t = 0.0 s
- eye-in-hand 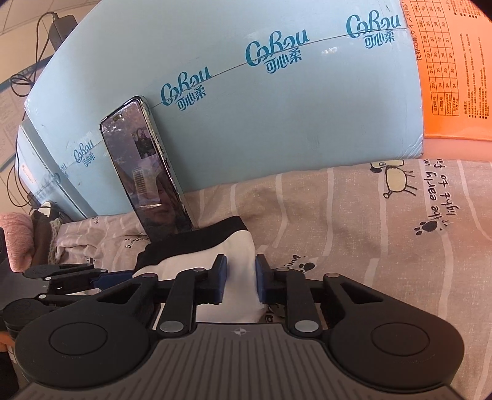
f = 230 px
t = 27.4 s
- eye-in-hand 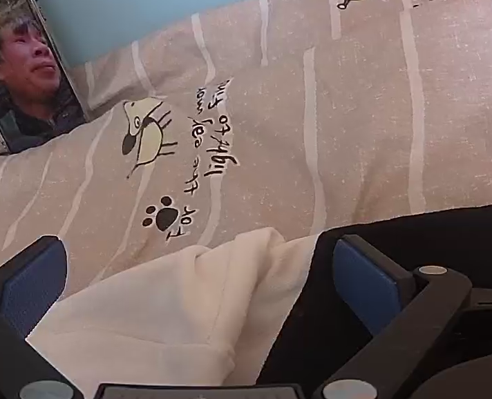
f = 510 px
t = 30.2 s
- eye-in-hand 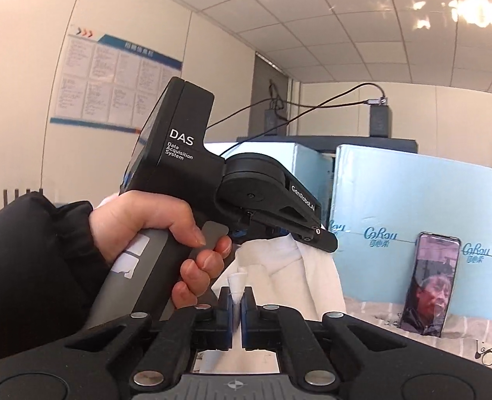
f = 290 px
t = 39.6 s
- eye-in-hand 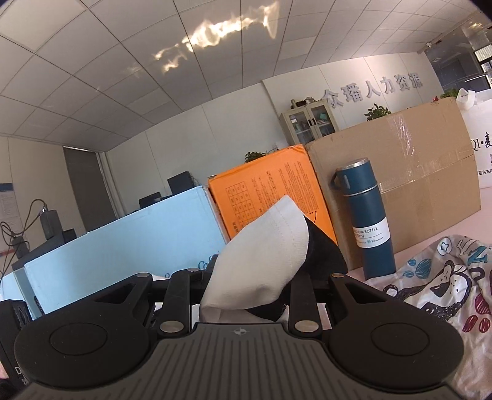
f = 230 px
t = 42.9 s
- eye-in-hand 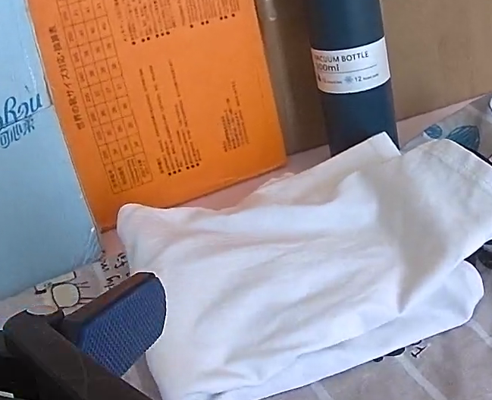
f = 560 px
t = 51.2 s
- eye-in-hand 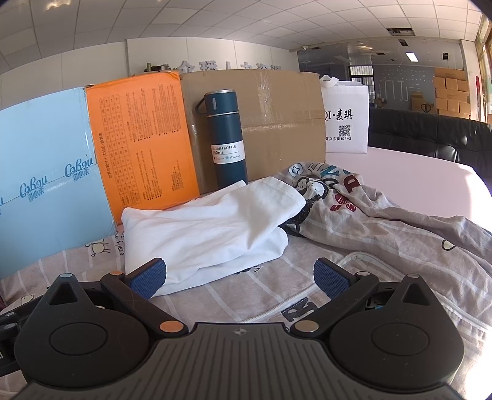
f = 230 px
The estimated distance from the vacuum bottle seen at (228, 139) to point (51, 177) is 334 millimetres.
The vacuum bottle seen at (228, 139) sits 439 millimetres from the camera.
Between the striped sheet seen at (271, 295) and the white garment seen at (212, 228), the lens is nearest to the striped sheet.
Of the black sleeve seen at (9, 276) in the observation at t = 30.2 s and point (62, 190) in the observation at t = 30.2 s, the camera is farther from point (62, 190) in the observation at t = 30.2 s.
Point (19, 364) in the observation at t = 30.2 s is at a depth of 44 millimetres.
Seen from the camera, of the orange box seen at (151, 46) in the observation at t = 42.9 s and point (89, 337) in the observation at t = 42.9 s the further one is the orange box seen at (151, 46) in the observation at t = 42.9 s.
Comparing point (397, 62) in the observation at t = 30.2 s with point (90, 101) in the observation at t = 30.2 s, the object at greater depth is point (397, 62) in the observation at t = 30.2 s.
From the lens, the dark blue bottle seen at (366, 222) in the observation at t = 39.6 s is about 342 millimetres away.
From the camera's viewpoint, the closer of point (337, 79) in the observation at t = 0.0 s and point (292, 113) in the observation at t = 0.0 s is point (337, 79) in the observation at t = 0.0 s.
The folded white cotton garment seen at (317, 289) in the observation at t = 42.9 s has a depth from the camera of 317 millimetres.
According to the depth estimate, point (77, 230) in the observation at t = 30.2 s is 150 millimetres from the camera.
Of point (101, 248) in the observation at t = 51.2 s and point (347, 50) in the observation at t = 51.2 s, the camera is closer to point (101, 248) in the observation at t = 51.2 s.
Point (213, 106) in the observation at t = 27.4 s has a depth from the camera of 255 millimetres.
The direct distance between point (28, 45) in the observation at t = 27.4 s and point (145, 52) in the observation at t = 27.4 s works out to 82 millimetres.
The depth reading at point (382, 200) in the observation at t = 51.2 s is 303 millimetres.
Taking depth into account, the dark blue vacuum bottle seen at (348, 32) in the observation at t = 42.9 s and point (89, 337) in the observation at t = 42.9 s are 404 millimetres apart.
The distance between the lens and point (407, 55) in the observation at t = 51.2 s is 3371 millimetres.
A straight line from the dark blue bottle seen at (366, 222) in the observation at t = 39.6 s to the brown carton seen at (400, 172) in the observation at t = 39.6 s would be 152 millimetres long.
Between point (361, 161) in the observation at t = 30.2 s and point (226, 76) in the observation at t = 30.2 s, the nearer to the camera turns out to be point (361, 161) in the observation at t = 30.2 s.
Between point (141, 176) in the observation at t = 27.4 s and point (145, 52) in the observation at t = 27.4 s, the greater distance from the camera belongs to point (145, 52) in the observation at t = 27.4 s.
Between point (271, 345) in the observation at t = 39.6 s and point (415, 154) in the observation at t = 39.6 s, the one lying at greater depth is point (415, 154) in the observation at t = 39.6 s.
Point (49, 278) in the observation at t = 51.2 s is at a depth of 244 millimetres.
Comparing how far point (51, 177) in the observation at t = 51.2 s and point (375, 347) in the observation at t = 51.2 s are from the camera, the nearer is point (375, 347) in the observation at t = 51.2 s.
